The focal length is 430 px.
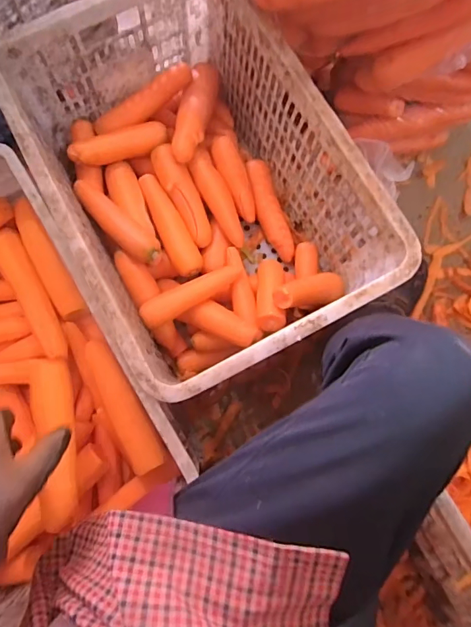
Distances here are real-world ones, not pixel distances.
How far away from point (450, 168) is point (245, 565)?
2.549ft

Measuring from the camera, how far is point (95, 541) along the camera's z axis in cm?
41.2

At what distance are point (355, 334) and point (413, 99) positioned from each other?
46.6cm

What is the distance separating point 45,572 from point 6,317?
0.336 metres

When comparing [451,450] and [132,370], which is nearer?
[451,450]

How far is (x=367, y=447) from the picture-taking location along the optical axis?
0.339 metres

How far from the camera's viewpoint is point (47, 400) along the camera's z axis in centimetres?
50.0

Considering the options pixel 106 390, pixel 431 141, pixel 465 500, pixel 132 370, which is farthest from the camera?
pixel 431 141

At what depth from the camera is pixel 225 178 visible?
0.717m

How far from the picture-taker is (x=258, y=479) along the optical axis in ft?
1.182

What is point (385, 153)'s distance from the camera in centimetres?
76.3

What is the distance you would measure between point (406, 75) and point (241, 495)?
0.570m

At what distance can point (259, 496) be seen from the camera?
1.153 ft

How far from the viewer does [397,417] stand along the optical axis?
1.092ft

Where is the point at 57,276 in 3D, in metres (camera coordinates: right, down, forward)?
(-0.254, -0.053, 0.595)

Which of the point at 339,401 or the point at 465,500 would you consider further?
the point at 465,500

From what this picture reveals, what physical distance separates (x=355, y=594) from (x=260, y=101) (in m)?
0.626

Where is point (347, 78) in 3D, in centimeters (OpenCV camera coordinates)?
(18.1, -38.7, 70.7)

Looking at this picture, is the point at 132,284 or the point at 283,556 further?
the point at 132,284

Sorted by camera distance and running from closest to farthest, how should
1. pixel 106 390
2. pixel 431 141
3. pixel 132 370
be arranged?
pixel 132 370 → pixel 106 390 → pixel 431 141

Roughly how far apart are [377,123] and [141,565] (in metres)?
0.707

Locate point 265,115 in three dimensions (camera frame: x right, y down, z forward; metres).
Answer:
(0.044, -0.309, 0.662)

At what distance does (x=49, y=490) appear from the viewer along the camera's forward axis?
18.16 inches
